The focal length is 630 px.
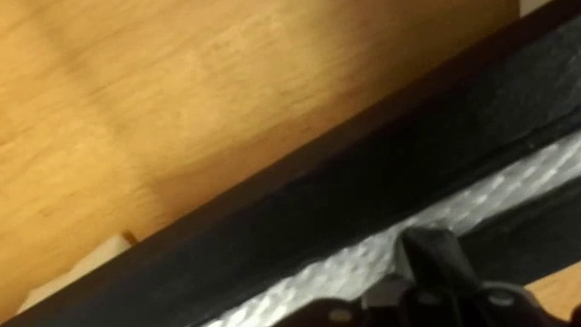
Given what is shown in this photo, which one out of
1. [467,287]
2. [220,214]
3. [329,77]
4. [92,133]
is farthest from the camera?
[92,133]

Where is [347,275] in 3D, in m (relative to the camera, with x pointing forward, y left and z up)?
(0.177, -0.016, -0.032)

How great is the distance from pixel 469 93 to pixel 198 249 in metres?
0.085

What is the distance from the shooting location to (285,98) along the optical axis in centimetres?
21.2

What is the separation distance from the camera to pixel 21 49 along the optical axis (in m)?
0.219

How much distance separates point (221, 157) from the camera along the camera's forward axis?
0.731 ft

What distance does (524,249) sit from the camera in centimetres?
16.9

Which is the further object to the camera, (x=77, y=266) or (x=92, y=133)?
(x=77, y=266)

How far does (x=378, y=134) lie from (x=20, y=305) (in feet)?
0.595

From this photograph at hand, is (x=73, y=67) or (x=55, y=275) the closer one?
(x=73, y=67)

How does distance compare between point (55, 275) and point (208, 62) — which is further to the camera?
point (55, 275)

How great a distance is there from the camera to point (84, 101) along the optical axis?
223 mm

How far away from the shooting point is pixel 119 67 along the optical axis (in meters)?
0.216

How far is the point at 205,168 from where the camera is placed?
0.225 m

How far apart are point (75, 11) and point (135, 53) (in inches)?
0.88

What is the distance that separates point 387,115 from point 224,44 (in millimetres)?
72

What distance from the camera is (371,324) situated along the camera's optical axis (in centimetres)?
12.2

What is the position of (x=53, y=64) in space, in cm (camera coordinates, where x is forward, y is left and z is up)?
(21.9, 8.0, 3.3)

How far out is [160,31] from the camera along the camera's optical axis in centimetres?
21.0

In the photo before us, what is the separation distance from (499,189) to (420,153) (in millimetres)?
24

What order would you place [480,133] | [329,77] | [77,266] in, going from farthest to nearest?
[77,266], [329,77], [480,133]

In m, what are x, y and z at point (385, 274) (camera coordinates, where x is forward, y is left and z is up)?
(0.176, -0.027, -0.031)

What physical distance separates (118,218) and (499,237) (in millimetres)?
140
